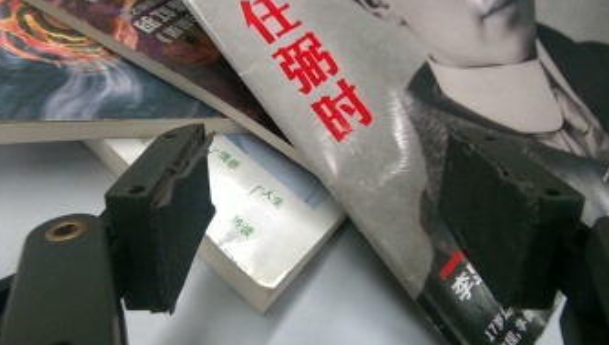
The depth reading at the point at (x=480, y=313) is 12 centimeters.
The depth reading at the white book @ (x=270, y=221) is 12 centimeters.
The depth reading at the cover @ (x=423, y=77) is 13 centimeters.
